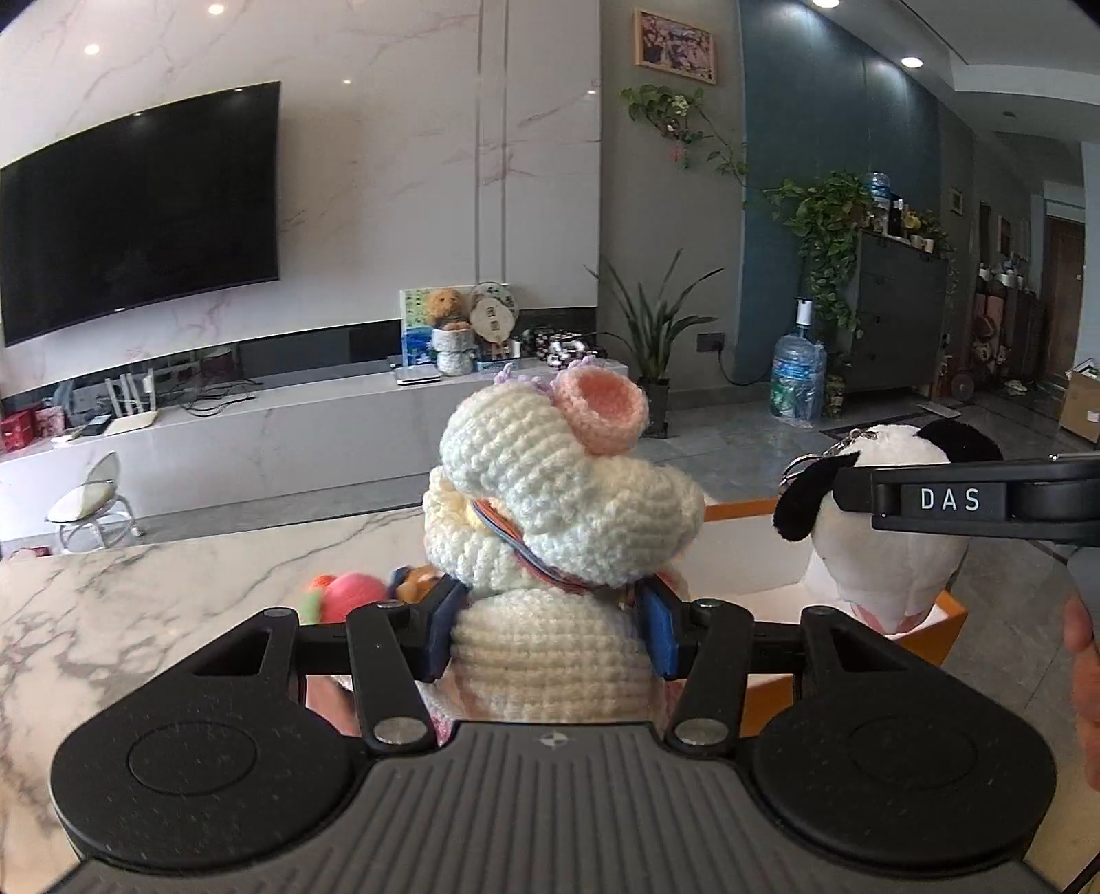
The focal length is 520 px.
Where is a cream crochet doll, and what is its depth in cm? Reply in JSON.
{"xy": [540, 514], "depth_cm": 10.6}
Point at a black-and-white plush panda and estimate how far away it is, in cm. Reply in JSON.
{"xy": [868, 575], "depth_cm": 18.4}
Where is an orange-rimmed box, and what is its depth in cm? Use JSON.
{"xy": [739, 560], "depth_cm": 46.2}
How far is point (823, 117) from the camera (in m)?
1.99
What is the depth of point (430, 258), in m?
1.65
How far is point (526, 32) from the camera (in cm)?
141.0
